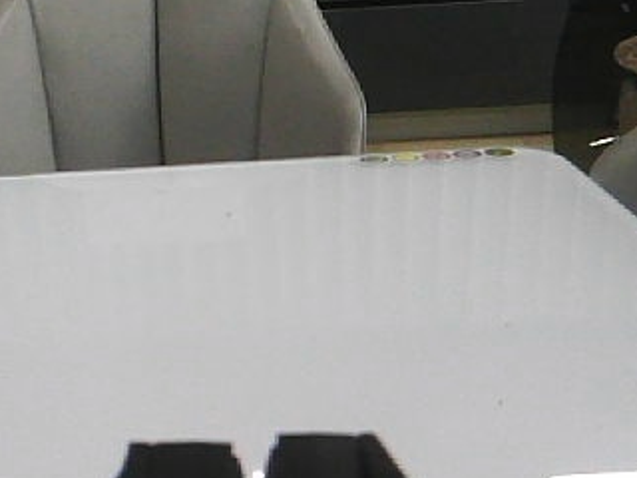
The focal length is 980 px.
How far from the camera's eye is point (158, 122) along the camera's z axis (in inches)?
45.13

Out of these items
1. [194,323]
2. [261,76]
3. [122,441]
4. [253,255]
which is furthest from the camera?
[261,76]

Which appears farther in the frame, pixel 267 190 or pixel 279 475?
pixel 267 190

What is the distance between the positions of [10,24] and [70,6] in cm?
7.3

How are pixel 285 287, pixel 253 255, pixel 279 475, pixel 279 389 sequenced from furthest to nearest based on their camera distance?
pixel 253 255 → pixel 285 287 → pixel 279 389 → pixel 279 475

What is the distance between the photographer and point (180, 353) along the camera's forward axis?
551mm

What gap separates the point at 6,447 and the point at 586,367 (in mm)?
302

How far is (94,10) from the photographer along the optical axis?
1.116m

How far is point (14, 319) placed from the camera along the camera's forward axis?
23.26 inches

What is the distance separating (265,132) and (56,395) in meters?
0.629

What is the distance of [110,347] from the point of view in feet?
1.831

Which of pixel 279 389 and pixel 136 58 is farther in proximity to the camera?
pixel 136 58

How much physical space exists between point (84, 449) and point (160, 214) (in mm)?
319

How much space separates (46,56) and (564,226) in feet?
2.117

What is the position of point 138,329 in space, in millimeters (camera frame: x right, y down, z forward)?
(-108, 54, 579)

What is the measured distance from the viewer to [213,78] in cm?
111.8

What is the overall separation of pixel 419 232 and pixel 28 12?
1.985 feet

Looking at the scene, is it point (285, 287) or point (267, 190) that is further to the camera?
point (267, 190)

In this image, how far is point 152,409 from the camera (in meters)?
0.498

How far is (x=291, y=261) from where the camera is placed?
0.667m

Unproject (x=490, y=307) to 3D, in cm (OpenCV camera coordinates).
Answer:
(10.3, 4.1, 60.2)

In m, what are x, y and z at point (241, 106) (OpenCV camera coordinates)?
(-0.087, -0.151, 1.114)

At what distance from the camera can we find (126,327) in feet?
1.908
